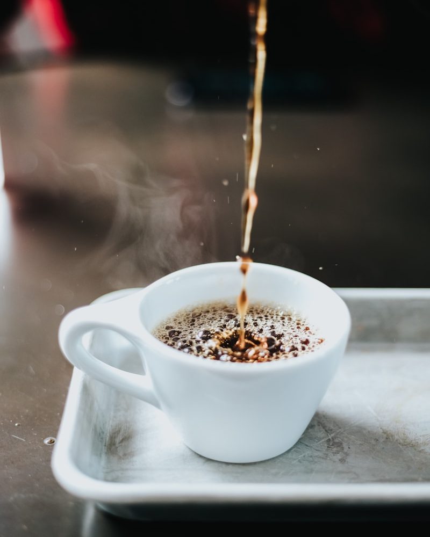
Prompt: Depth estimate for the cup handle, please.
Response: roughly 42.2cm

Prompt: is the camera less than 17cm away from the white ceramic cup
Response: no

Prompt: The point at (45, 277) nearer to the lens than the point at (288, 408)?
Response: no

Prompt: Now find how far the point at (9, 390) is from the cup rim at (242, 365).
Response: roughly 15.4cm

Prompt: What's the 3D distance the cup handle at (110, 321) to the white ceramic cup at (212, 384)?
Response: roughly 5.4cm

